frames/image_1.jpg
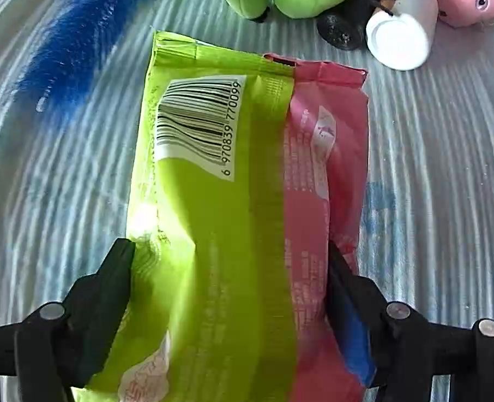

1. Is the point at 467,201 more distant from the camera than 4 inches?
yep
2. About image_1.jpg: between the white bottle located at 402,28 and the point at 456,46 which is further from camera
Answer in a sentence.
It would be the point at 456,46.
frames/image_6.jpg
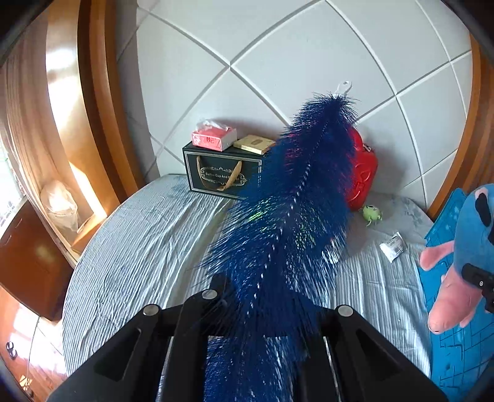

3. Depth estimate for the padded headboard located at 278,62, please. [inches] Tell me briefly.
About 18.3 inches.
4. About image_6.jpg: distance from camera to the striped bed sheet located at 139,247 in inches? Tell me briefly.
19.9 inches from the camera.
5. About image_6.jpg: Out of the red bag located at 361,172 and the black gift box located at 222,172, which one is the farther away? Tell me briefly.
Looks like the black gift box.
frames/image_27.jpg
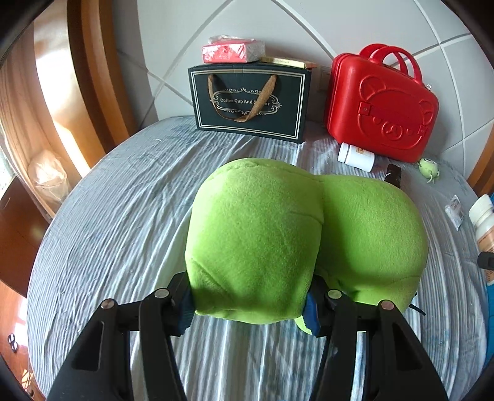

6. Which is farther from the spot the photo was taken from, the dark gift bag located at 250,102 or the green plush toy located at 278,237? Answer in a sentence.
The dark gift bag is farther.
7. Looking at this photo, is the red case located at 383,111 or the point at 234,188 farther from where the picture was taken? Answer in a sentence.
The red case located at 383,111 lies farther out.
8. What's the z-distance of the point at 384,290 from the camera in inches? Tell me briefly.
About 3.6 inches from the camera.
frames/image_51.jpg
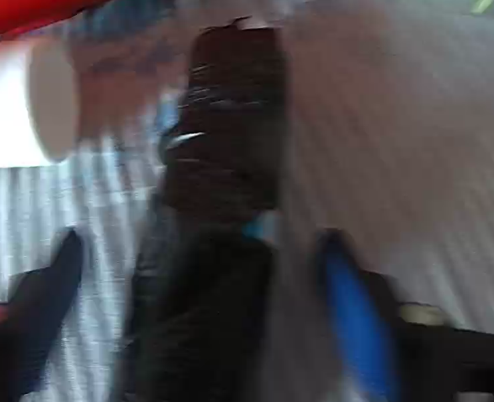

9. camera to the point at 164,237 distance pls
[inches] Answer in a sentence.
I'd estimate 4.0 inches.
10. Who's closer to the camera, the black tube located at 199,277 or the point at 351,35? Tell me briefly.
Closer: the black tube located at 199,277
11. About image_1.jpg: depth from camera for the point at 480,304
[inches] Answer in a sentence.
Its depth is about 6.9 inches.
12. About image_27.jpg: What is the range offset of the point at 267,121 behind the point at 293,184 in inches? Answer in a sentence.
I'd say 11.9 inches.
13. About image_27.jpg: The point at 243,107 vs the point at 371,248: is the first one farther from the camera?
yep
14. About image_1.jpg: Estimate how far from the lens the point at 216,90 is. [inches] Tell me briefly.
Approximately 4.2 inches.
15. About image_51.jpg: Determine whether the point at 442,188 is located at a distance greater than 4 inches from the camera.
yep
